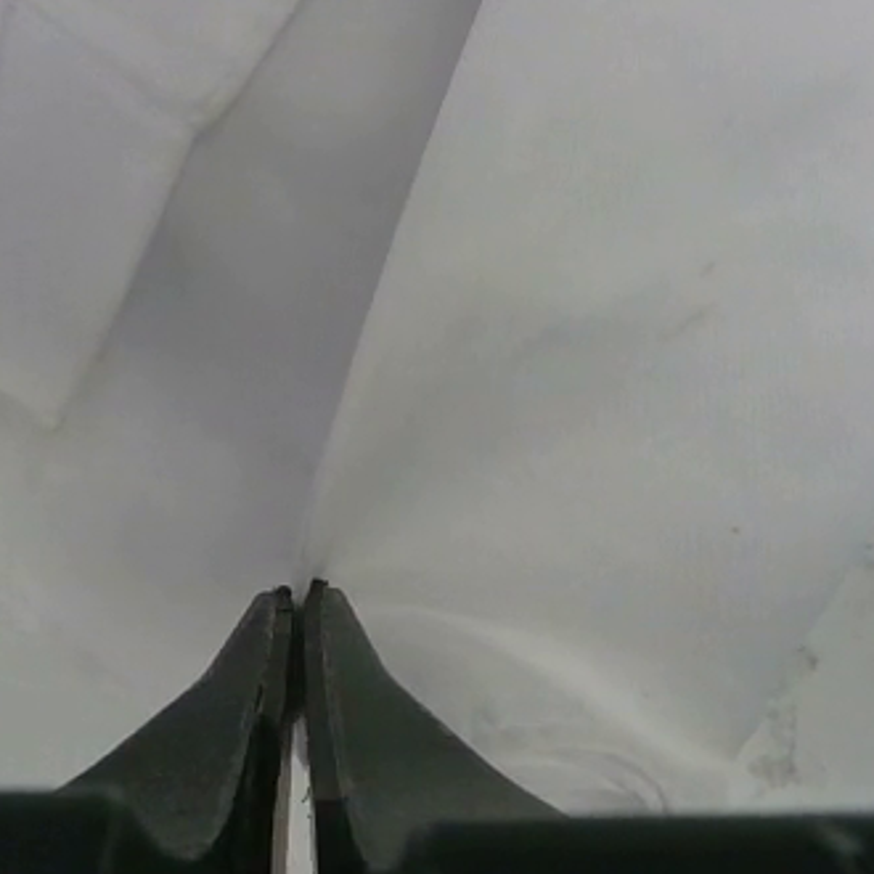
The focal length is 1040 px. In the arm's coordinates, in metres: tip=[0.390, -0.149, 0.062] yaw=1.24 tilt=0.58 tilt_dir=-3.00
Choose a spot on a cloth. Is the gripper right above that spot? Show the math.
Cloth: at (785, 101)
Where the gripper would land: (367, 505)
Offset right in the picture ≈ 0.061 m
Offset up in the picture ≈ 0.069 m
Picture right, in the arm's axes = (cos(yaw), sin(yaw)) = (cos(1.24), sin(1.24)) = (0.325, 0.946)
Picture up, in the arm's axes = (-sin(yaw), cos(yaw)) = (-0.946, 0.325)
Move = offset right × picture right + offset up × picture up = 0.061 × (0.325, 0.946) + 0.069 × (-0.946, 0.325) = (-0.045, 0.080) m
New position = tip + move = (0.390, -0.149) + (-0.045, 0.080) = (0.345, -0.069) m
Length of the move = √((-0.045)² + 0.080²) = 0.092 m
Lined up (within 0.02 m)? 0.092 ≥ 0.02, so no
